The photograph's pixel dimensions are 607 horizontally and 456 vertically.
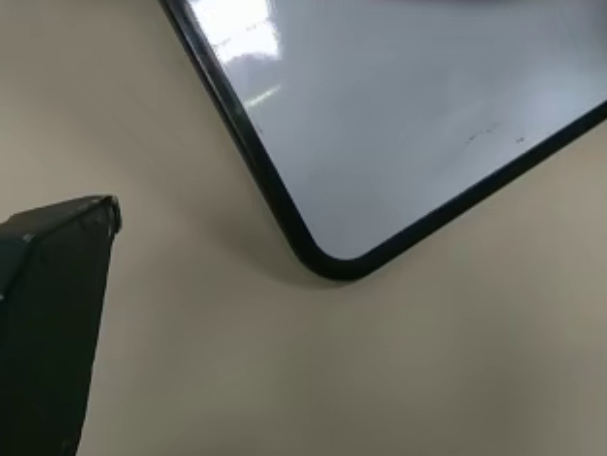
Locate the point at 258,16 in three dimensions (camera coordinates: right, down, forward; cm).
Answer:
(-1.0, -4.8, 16.9)

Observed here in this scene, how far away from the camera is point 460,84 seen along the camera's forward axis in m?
0.185

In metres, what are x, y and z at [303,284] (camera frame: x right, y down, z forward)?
(0.000, 0.013, 0.179)

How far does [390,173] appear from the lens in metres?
0.176

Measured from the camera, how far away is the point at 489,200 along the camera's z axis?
190 mm

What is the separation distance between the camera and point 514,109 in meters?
0.189

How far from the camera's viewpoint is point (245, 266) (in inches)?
7.05

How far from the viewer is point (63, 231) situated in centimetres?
8.3

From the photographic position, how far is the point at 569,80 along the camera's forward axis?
196 millimetres

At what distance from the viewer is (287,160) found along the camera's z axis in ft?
0.549

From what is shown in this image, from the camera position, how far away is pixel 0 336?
0.068 meters

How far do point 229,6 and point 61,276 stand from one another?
0.332ft

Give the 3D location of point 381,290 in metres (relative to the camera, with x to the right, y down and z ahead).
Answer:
(0.018, 0.014, 0.178)

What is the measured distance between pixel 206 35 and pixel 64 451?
104 mm

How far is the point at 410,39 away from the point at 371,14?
0.037 feet
